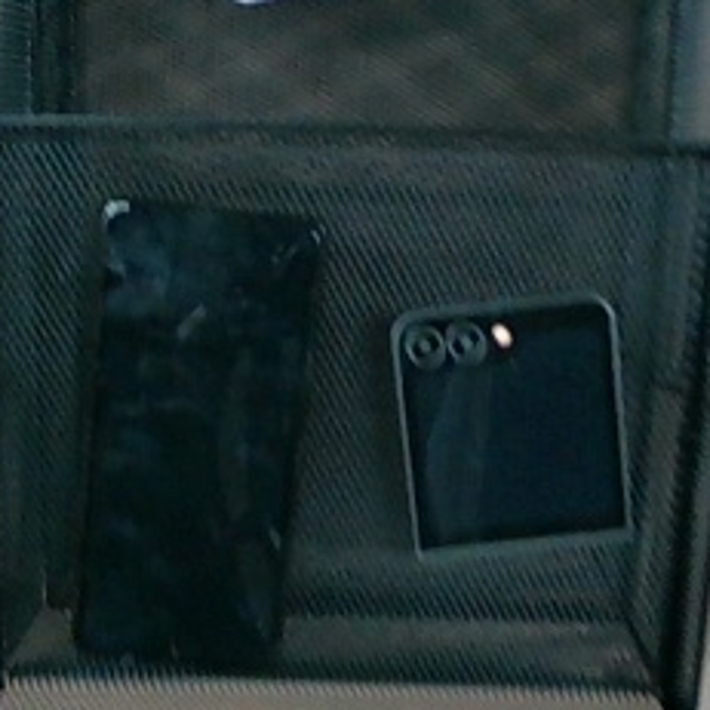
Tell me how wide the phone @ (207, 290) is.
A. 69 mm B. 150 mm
A. 69 mm
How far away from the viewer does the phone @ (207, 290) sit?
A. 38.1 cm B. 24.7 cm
A. 38.1 cm
